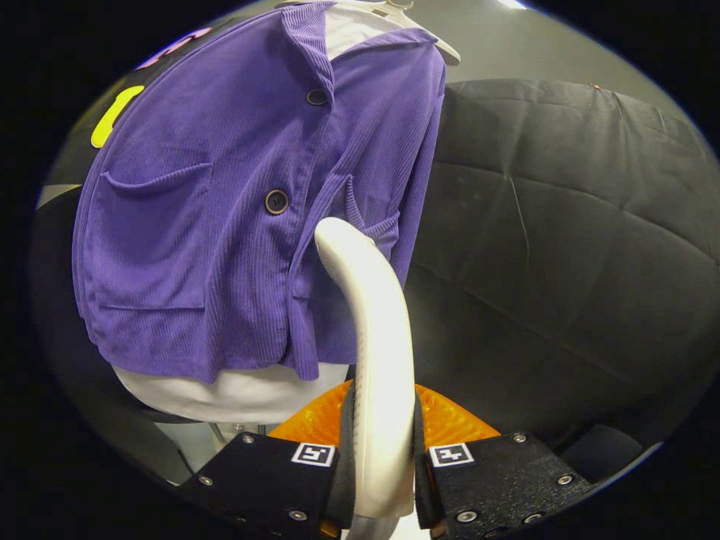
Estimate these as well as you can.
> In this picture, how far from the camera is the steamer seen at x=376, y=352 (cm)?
11.3 cm
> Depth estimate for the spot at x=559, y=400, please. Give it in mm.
332 mm
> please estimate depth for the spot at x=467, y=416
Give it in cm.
8.6 cm
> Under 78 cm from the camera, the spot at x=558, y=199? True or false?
true
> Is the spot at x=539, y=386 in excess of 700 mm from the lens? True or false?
false
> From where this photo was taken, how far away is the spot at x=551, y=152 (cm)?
40.8 cm
